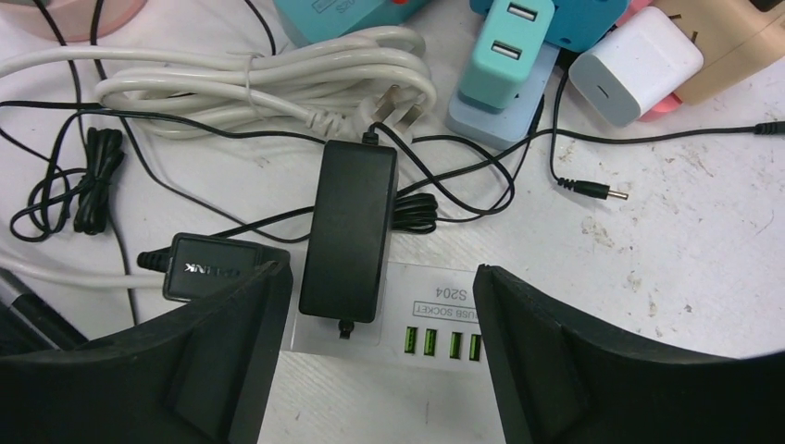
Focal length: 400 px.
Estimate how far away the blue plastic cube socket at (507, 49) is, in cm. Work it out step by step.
True size: about 2.5 cm
Edge pixels: (479, 38), (534, 61)
Size in the image = sqrt((534 - 479)^2 + (61 - 38)^2) = 60 px
Depth = focal length * true size / size in the image = 400 * 2.5 / 60 = 16.7 cm
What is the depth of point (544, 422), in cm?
8.6
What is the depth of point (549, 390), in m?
0.083
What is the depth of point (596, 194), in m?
0.218
